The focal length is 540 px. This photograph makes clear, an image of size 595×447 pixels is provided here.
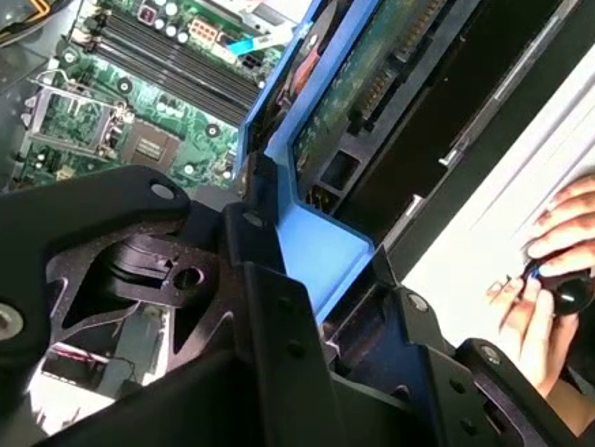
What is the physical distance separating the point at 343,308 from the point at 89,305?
6.4 cm

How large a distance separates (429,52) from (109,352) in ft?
1.05

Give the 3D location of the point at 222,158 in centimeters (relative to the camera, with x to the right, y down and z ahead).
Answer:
(-6.2, -5.3, 44.4)

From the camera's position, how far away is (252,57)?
0.40 meters

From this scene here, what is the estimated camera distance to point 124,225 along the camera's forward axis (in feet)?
0.31

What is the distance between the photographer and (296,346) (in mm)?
84

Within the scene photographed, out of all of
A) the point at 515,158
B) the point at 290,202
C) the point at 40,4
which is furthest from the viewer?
the point at 515,158

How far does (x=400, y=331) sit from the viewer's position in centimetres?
11.5

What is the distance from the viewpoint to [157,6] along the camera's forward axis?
0.39 metres

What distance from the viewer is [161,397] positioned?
0.234 ft

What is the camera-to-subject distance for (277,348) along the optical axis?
0.264ft

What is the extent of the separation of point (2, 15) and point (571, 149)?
1.548 feet

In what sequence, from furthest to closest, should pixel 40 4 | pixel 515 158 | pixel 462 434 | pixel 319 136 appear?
pixel 515 158
pixel 40 4
pixel 319 136
pixel 462 434

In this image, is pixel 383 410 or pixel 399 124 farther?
pixel 399 124

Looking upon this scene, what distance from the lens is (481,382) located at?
0.12m

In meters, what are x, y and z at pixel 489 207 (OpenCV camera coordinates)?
(0.176, -0.014, 0.503)

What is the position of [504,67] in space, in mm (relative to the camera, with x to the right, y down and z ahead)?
(46, -34, 122)

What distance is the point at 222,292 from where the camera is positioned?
0.10 meters

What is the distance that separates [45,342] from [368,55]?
106 mm

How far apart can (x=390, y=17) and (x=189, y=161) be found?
1.069 feet

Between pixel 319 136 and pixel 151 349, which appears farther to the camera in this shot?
pixel 151 349

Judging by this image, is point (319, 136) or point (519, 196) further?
point (519, 196)
